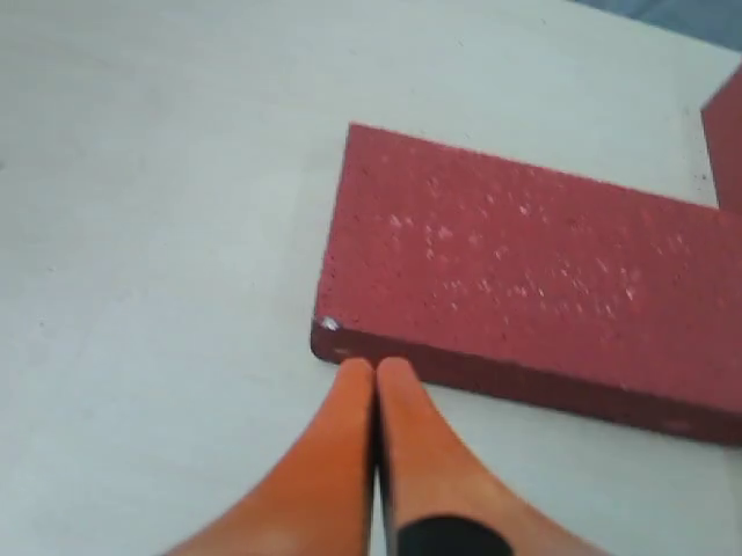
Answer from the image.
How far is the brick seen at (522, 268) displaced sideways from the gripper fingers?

7.5 cm right

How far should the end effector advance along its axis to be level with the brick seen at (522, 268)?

16.7 cm

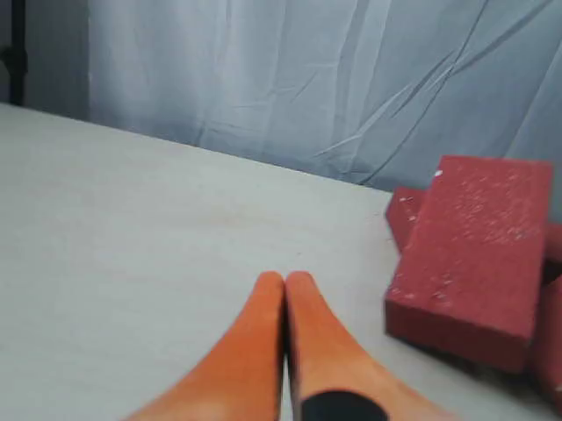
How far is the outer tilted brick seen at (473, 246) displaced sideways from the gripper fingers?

18.2 cm right

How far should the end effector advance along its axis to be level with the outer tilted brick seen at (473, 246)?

26.6 cm

